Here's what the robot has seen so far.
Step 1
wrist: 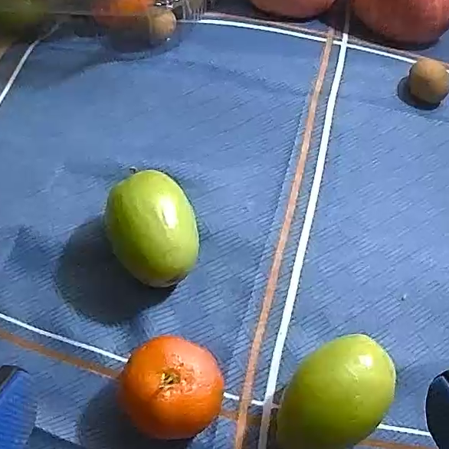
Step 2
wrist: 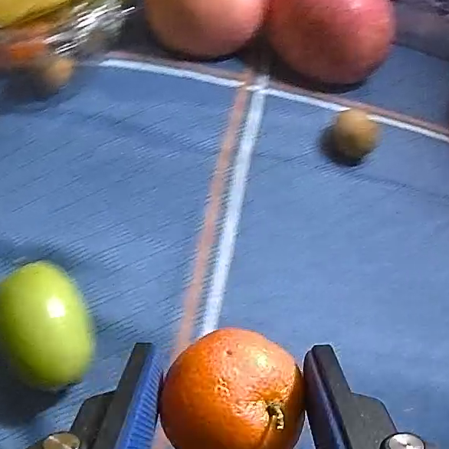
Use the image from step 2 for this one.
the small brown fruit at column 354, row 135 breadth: 0.03 metres
